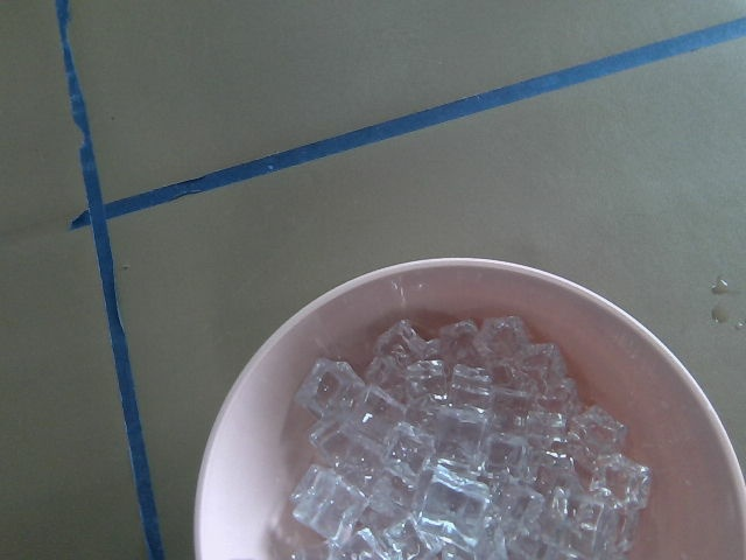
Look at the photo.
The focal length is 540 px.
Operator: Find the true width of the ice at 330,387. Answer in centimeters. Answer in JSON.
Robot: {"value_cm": 2.5}
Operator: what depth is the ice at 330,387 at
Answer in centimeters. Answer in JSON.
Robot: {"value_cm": 26.4}
